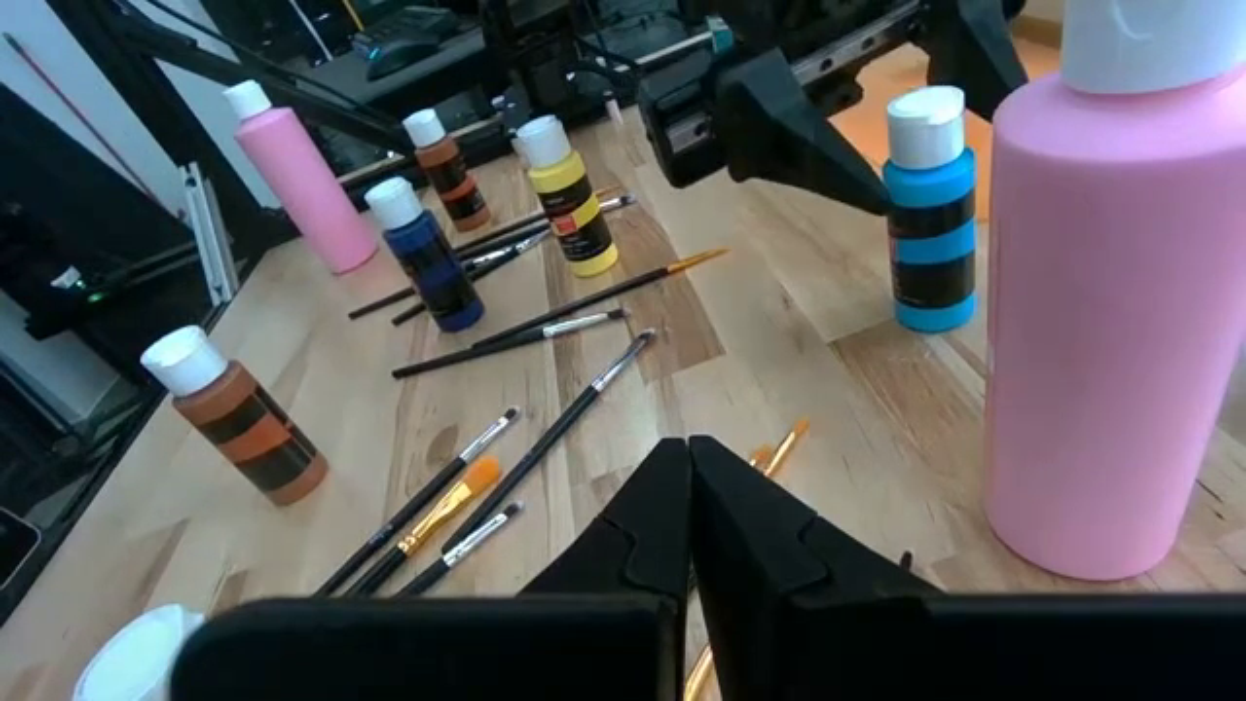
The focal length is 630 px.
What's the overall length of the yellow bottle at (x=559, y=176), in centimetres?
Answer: roughly 10.1 cm
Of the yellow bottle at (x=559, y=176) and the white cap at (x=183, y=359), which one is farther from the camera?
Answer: the yellow bottle
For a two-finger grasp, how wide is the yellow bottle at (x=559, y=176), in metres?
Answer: roughly 0.030 m
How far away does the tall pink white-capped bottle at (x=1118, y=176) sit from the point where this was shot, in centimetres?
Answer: roughly 11.5 cm
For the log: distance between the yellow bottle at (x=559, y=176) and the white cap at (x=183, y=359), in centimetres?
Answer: roughly 21.0 cm
